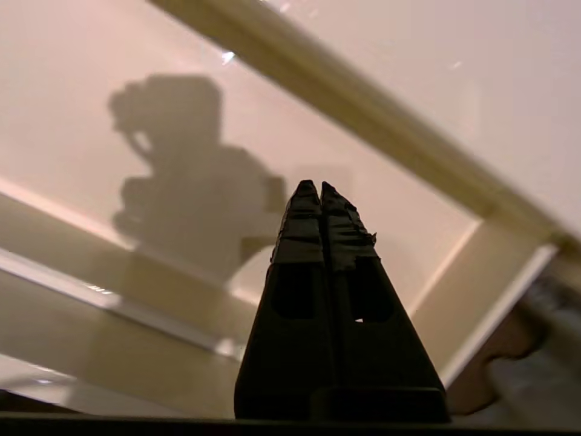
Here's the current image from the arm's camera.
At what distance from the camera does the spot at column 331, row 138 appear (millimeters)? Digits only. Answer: 296
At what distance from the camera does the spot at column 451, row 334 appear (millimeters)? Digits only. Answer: 327
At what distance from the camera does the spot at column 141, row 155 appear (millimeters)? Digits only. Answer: 271
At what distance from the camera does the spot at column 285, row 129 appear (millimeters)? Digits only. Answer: 286
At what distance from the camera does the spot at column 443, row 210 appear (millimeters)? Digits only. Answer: 343
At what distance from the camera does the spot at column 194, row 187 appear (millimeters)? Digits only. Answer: 288
